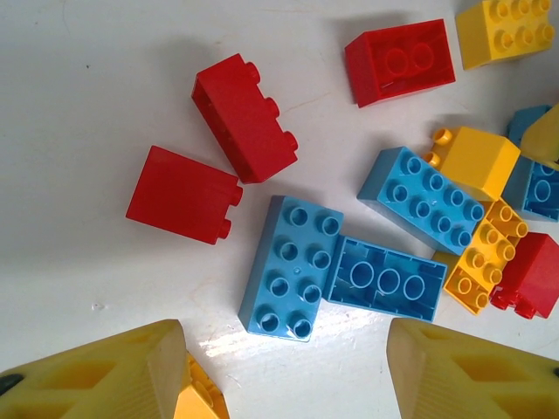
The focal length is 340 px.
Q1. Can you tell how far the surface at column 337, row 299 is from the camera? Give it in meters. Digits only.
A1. 0.159

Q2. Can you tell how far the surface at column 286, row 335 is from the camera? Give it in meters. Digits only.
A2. 0.155

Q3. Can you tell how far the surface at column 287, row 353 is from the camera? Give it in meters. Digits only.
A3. 0.178

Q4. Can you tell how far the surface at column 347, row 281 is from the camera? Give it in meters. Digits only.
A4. 0.165

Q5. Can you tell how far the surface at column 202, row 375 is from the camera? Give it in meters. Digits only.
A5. 0.157

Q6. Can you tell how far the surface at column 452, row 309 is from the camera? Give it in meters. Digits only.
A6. 0.211

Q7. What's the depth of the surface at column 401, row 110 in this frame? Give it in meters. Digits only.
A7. 0.192

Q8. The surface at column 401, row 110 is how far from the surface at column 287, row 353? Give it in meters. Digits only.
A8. 0.146

